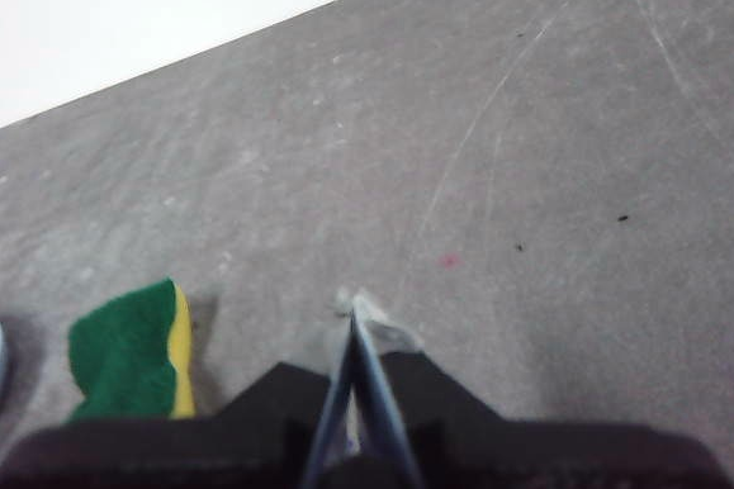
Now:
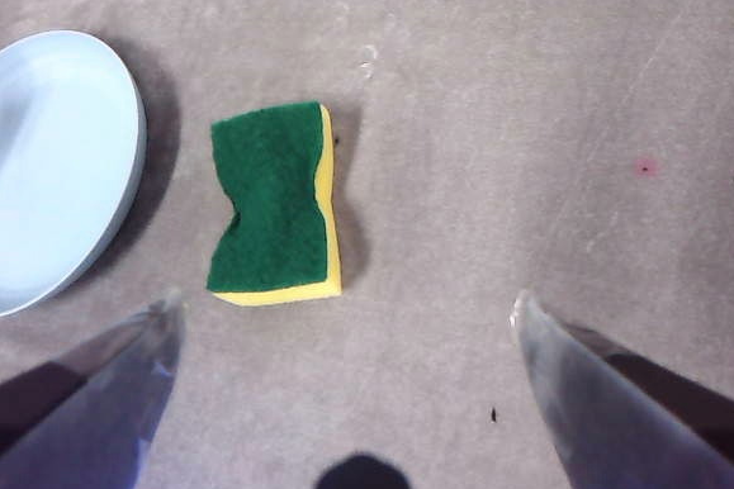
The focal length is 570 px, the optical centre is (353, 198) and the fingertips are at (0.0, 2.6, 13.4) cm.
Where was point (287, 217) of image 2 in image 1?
[135, 369]
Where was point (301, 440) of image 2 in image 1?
out of view
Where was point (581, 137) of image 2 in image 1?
[398, 258]
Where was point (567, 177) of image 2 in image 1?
[393, 287]
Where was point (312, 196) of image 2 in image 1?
[163, 353]
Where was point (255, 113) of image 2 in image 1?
[111, 302]
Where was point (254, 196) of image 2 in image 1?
[104, 368]
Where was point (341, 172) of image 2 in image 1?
[199, 348]
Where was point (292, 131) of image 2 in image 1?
[145, 304]
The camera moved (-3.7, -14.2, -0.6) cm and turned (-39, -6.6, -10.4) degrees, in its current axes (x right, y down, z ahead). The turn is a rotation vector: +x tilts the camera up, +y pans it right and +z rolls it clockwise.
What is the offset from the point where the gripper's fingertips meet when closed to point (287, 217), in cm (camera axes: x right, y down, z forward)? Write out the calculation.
Match in image 1: (135, 369)
Lens distortion: small
Without the rotation = (135, 369) rotated by (39, 6.6, 10.4) degrees = (209, -72)
Parallax in y = -72 − 217 = -289 px
Pixels from centre = -72 − 198 = -270 px
Depth = (focal length × move down − pixels from centre × move ahead) ÷ parallax = (570 × (-14.2) − (-270) × (-0.6)) ÷ (-289) = (-8094 − 162) ÷ (-289) = -8256 ÷ (-289) = 28.6 cm
Right of the camera = (x − centre x) × depth ÷ focal length = (287 − 353) × 28.6 ÷ 570 = -3.3 cm
Down from the camera = (y − centre y) × depth ÷ focal length = (217 − 198) × 28.6 ÷ 570 = 1.0 cm
Offset = (right, down, depth) − fingertips = (-3.3, 1.0, 28.6) − (0.0, 2.6, 13.4) = (-3.3, -1.6, 15.2) cm
Would closing now pinch that exact spot? no
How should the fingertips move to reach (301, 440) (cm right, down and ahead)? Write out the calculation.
Match in image 1: out of view, so can't triangulate
Estimated depth ≈ 28.5 cm
Right of the camera = (x − centre x) × depth ÷ focal length = (301 − 353) × 28.5 ÷ 570 = -2.6 cm
Down from the camera = (y − centre y) × depth ÷ focal length = (440 − 198) × 28.5 ÷ 570 = 12.1 cm
Offset = (right, down, depth) − fingertips = (-2.6, 12.1, 28.5) − (0.0, 2.6, 13.4) = (-2.6, 9.5, 15.1) cm
Would closing now pinch that exact spot? no
